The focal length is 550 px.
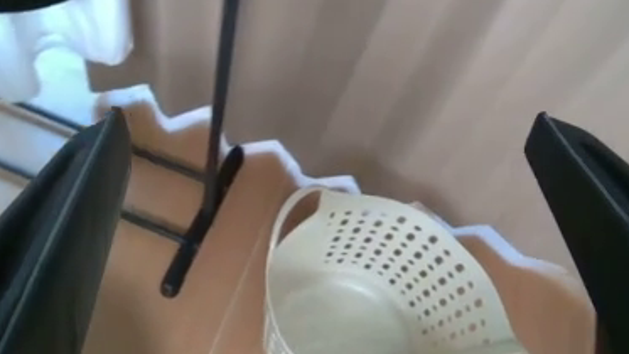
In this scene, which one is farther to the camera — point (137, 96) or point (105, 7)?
point (137, 96)

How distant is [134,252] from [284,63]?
0.514 meters

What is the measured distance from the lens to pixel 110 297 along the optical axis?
1.103m

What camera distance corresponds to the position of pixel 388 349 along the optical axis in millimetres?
1170

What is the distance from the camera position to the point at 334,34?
1.032 meters

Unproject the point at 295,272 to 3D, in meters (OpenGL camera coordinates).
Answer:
(-0.042, -0.199, -1.155)

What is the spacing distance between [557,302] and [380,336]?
471 millimetres

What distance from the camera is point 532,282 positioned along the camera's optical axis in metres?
1.354

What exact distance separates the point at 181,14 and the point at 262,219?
19.28 inches

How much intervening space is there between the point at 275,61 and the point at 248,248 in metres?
0.418

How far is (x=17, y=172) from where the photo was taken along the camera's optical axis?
47.18 inches

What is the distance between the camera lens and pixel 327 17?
100.4cm

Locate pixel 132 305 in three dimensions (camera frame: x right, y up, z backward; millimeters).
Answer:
(-373, -262, -1102)

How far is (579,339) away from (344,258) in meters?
0.594

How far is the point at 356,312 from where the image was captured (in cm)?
119.1

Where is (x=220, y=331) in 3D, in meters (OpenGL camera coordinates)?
(-0.196, -0.316, -1.124)

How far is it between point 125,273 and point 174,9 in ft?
1.834

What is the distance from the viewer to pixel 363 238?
1125mm

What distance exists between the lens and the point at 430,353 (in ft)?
3.680
